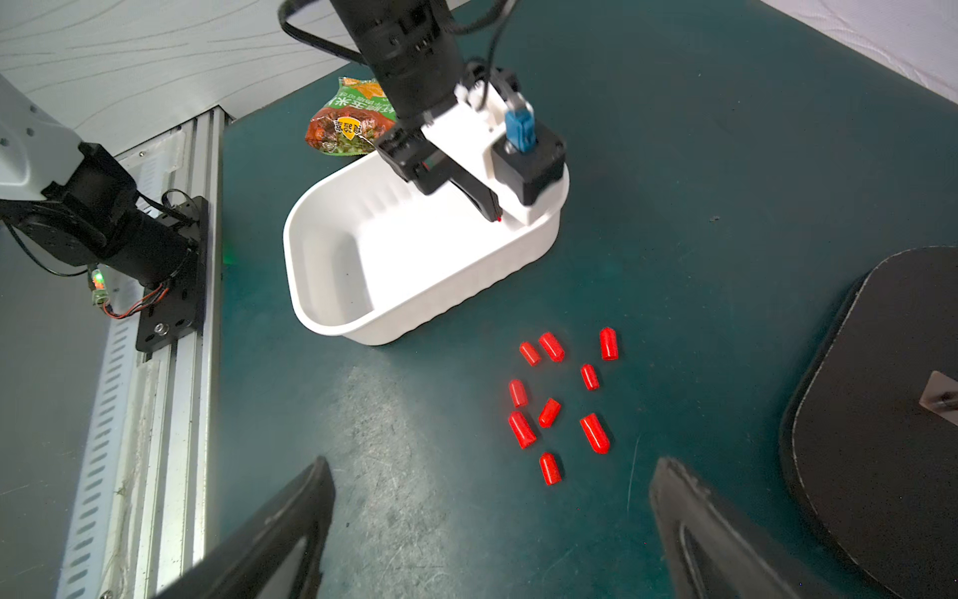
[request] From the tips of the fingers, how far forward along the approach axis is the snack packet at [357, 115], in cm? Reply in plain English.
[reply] Approx. 38.6 cm.
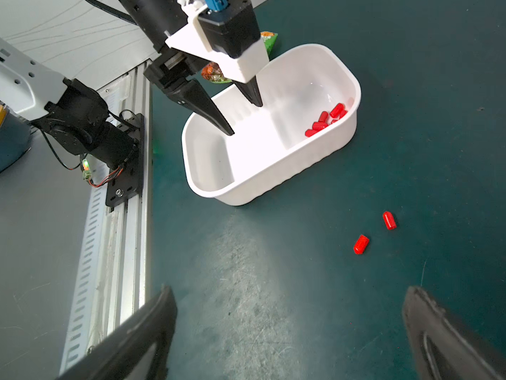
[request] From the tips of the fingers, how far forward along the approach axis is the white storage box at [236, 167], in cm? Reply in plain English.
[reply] Approx. 28.5 cm.
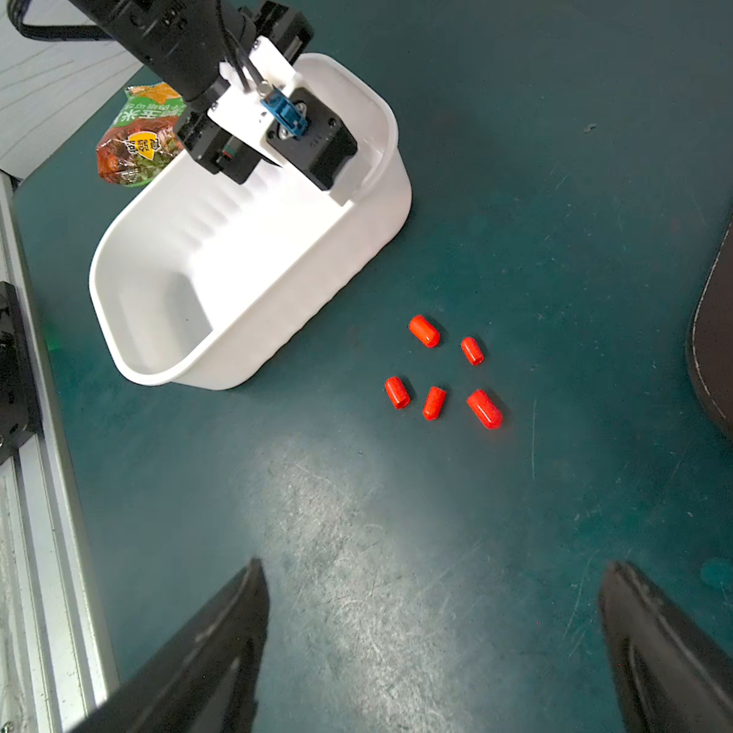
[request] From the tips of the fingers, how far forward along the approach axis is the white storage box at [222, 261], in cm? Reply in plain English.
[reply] Approx. 31.7 cm.
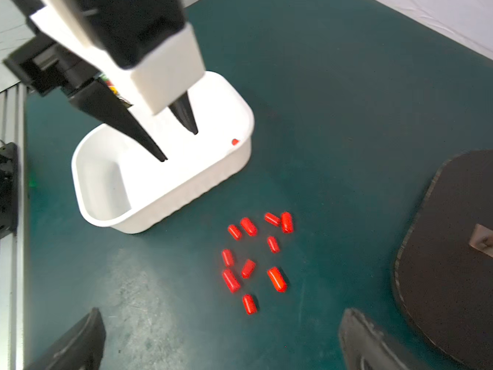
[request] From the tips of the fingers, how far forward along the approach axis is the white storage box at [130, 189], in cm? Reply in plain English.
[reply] Approx. 29.0 cm.
